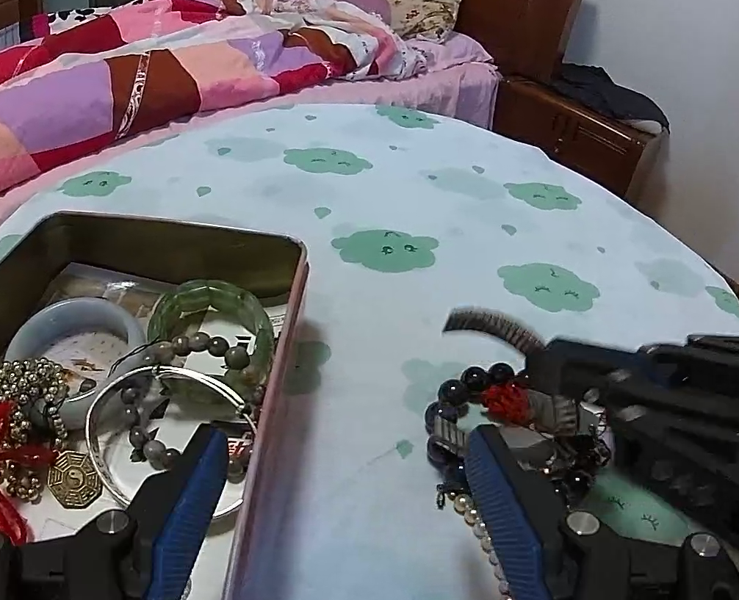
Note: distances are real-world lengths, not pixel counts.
For the log: distance between the spot at pixel x=431, y=407 and the spot at pixel x=267, y=114?
Answer: Estimated: 34.5 cm.
Distance of the spot at pixel x=572, y=446 from the lens?
Answer: Roughly 17.8 cm from the viewpoint.
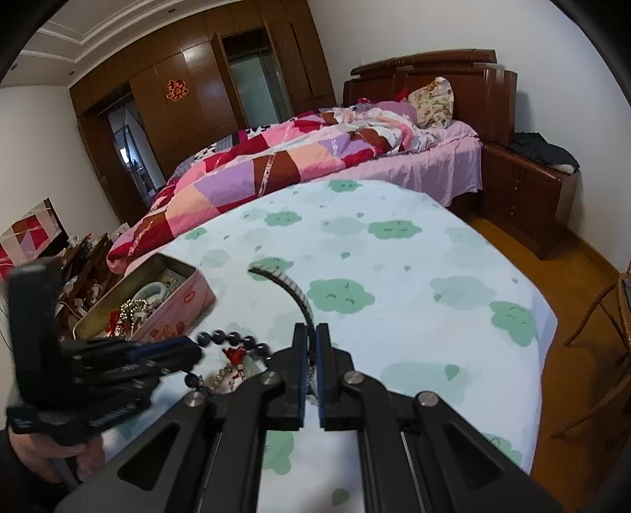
For the log: distance between the spot at pixel x=128, y=198 and the spot at pixel x=449, y=240?
Answer: Estimated: 408.9 cm.
Distance of the spot at pixel x=279, y=216 from the lens?
Answer: Roughly 40.5 cm from the viewpoint.
